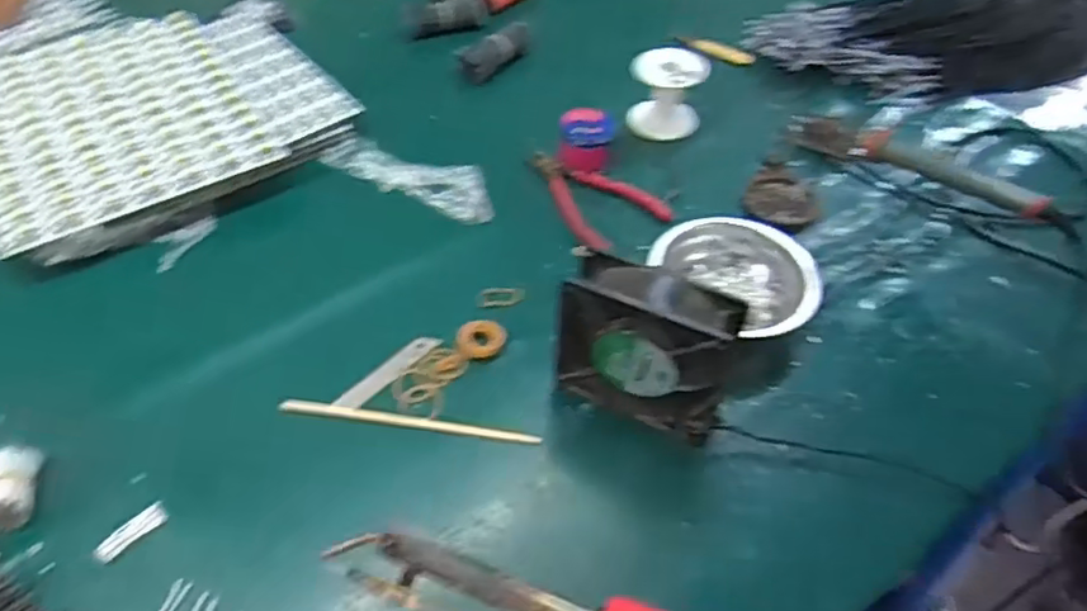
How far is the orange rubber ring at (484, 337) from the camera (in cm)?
61.1
